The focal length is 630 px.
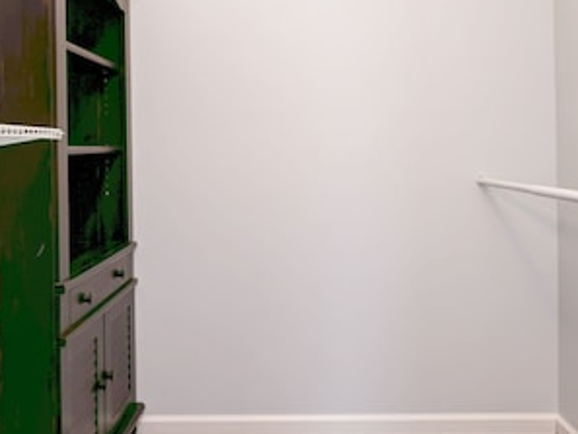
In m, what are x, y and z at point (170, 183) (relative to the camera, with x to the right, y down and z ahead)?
(-0.43, -0.13, 2.32)

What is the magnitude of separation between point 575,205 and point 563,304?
1.27 feet

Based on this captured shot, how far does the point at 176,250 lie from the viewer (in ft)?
7.69

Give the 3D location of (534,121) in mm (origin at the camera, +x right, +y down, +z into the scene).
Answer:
(894, -352, 2289)

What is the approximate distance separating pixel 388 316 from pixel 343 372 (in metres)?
0.26

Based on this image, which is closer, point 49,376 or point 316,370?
point 49,376

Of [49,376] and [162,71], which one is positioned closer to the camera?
[49,376]

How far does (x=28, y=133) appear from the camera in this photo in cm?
144

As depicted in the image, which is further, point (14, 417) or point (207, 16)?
point (207, 16)

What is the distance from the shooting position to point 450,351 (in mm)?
2383

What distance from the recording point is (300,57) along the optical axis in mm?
2255

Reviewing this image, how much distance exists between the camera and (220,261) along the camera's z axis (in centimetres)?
235

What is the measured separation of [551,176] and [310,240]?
0.91 meters

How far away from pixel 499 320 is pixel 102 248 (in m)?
1.43

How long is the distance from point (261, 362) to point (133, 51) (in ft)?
4.04

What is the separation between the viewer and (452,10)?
7.33ft

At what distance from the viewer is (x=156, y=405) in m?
2.40

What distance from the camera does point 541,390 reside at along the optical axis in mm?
2396

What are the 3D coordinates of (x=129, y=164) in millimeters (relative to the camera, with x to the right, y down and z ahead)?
(-573, -193, 2266)

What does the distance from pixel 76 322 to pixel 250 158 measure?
2.83ft

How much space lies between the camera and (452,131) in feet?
7.52
